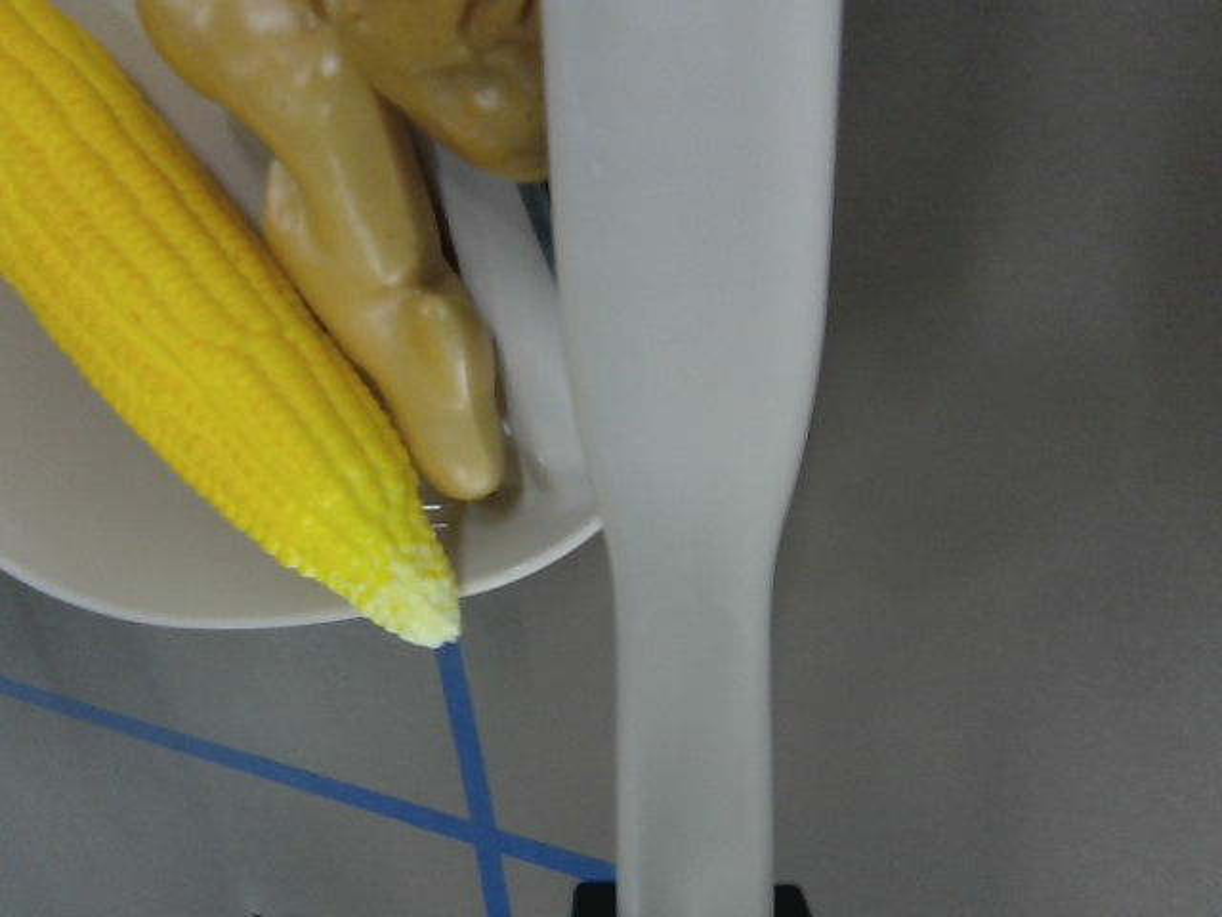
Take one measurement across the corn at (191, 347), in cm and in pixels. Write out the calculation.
Actual span ≈ 4.4 cm
Edges: (114, 409), (281, 276)
Span in pixels = √((281 - 114)² + (409 - 276)²) = 213 px
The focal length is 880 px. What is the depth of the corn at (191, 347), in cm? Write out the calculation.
Distance from the camera = focal length × actual span / span in pixels = 880 × 4.4 / 213 = 18.2 cm
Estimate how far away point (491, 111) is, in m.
0.151
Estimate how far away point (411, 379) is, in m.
0.185
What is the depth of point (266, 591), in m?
0.208
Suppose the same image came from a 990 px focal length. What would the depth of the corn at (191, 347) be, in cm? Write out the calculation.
Distance from the camera = focal length × actual span / span in pixels = 990 × 4.4 / 213 = 20.5 cm
